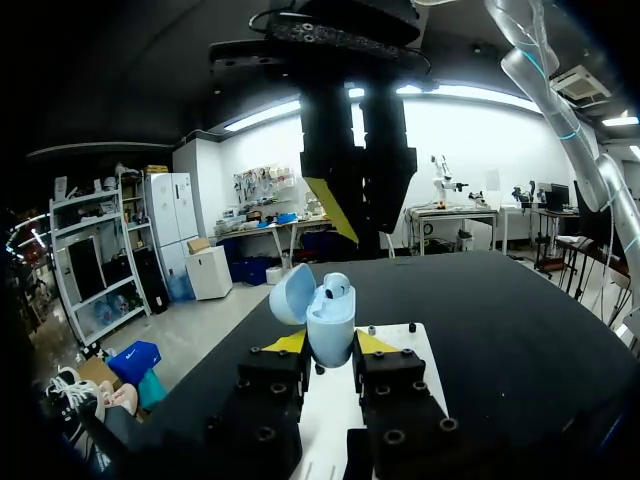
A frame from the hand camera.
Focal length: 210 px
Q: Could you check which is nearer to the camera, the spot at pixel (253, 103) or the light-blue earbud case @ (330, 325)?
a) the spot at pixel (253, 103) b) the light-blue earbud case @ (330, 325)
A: b) the light-blue earbud case @ (330, 325)
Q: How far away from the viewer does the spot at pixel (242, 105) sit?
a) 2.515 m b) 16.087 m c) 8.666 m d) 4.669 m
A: a) 2.515 m
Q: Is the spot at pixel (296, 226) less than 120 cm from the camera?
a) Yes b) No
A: b) No
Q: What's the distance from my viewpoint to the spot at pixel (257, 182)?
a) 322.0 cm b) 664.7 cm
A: a) 322.0 cm
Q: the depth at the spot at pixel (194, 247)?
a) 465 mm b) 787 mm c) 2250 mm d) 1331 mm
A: c) 2250 mm
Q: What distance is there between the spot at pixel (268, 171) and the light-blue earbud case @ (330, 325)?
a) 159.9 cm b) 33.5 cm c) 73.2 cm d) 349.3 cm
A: d) 349.3 cm
